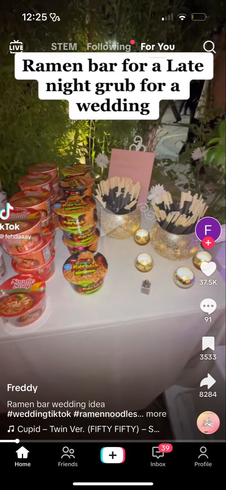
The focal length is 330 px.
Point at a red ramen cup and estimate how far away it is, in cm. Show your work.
Pixel: (42, 270)
Edge pixels: (14, 269), (54, 268)
Size in the image = sqrt((54 - 14)^2 + (269 - 268)^2) = 40 px
True size ≈ 13.5 cm
Depth = focal length * true size / size in the image = 330 * 13.5 / 40 = 111.4 cm
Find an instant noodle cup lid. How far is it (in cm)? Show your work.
Pixel: (85, 268)
Edge pixels: (63, 272), (107, 263)
Size in the image = sqrt((107 - 63)^2 + (272 - 263)^2) = 45 px
True size ≈ 14.7 cm
Depth = focal length * true size / size in the image = 330 * 14.7 / 45 = 107.8 cm
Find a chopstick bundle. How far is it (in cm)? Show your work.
Pixel: (179, 212)
Edge pixels: (155, 214), (206, 210)
Size in the image = sqrt((206 - 155)^2 + (214 - 210)^2) = 51 px
True size ≈ 17.0 cm
Depth = focal length * true size / size in the image = 330 * 17.0 / 51 = 110.0 cm
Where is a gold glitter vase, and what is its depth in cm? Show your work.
Pixel: (173, 244)
Edge pixels: (150, 237), (197, 250)
Size in the image = sqrt((197 - 150)^2 + (250 - 237)^2) = 49 px
True size ≈ 16.4 cm
Depth = focal length * true size / size in the image = 330 * 16.4 / 49 = 110.4 cm
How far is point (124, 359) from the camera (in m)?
1.052
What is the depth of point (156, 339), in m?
1.054
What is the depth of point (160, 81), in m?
0.833
